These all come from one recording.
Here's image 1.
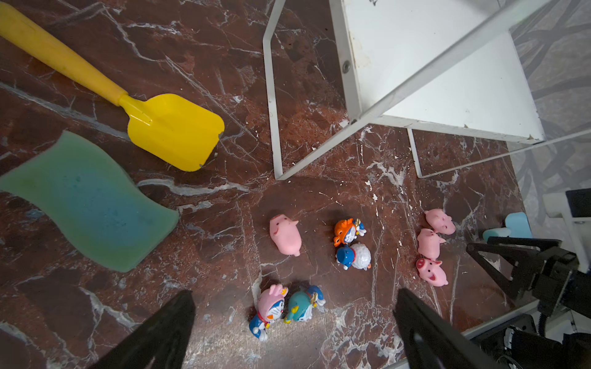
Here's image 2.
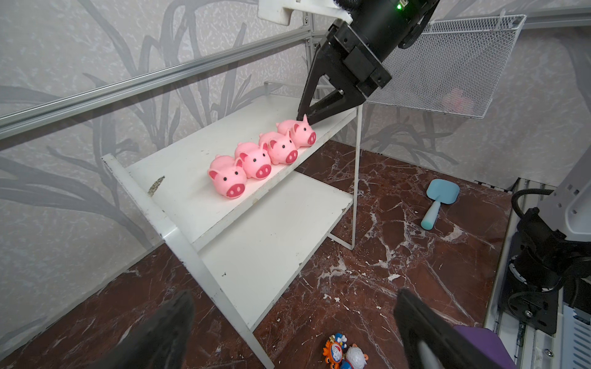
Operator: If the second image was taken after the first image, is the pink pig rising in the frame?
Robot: Yes
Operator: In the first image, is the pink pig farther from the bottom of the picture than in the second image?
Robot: No
